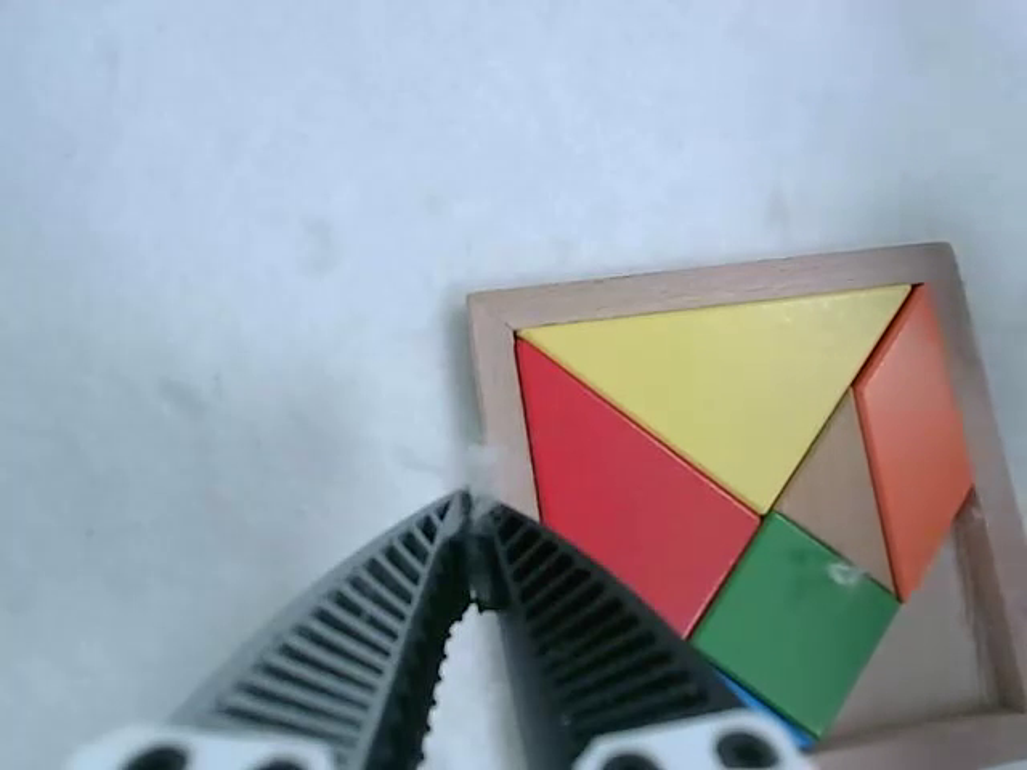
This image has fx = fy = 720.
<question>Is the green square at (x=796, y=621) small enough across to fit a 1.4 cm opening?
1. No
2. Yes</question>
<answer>1. No</answer>
